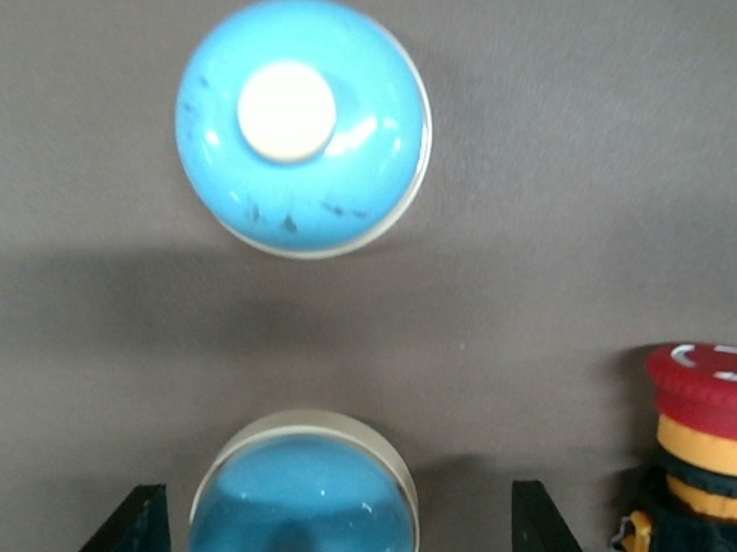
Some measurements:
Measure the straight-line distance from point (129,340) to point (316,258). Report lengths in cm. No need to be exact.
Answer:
6 cm.
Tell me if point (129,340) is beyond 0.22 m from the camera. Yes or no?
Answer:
No.
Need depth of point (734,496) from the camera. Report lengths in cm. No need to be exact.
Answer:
14 cm.
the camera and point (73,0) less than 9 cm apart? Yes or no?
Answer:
No.
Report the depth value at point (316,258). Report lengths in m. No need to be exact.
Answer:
0.16 m.
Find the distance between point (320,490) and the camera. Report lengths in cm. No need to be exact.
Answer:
14 cm.
